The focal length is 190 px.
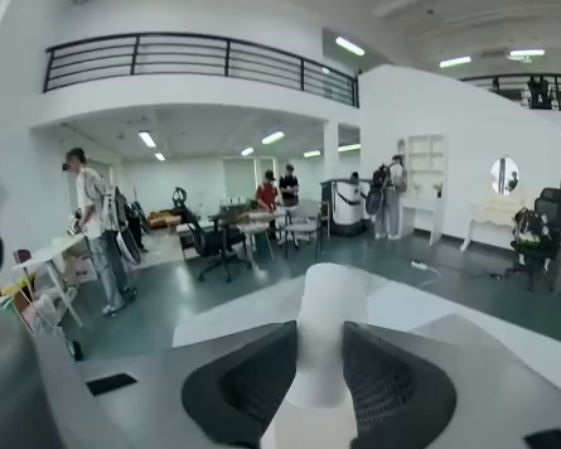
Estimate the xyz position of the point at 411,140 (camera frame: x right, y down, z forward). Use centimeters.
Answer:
(219.6, -150.6, 265.4)

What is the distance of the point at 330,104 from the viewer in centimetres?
330.4

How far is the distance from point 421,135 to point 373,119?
1.080 m

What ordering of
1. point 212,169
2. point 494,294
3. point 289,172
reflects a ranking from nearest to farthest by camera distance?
point 494,294 < point 289,172 < point 212,169

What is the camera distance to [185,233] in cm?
280.9

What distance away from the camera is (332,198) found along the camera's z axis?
10.537ft

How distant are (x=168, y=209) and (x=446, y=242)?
7869mm

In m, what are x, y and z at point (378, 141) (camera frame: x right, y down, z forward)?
(1.857, -1.657, 3.240)

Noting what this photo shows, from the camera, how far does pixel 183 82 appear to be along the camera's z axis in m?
2.251

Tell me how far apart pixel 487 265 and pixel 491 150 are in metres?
1.705

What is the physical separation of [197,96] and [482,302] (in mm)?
4065

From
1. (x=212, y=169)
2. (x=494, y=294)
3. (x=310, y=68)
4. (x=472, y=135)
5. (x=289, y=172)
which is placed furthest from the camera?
(x=212, y=169)

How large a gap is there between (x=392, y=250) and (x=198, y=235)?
248.3 centimetres

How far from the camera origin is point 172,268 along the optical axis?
2.644 meters

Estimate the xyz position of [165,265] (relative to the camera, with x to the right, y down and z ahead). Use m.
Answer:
(-1.753, 0.595, 2.761)

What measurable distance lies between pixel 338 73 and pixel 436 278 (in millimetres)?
4243

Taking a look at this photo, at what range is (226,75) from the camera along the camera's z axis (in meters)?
2.535

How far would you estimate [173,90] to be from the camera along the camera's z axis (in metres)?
2.225

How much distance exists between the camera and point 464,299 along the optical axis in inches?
44.06

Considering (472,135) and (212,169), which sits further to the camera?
(212,169)

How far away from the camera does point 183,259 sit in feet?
9.688

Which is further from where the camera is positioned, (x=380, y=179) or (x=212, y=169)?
(x=212, y=169)

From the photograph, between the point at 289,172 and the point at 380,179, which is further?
the point at 289,172
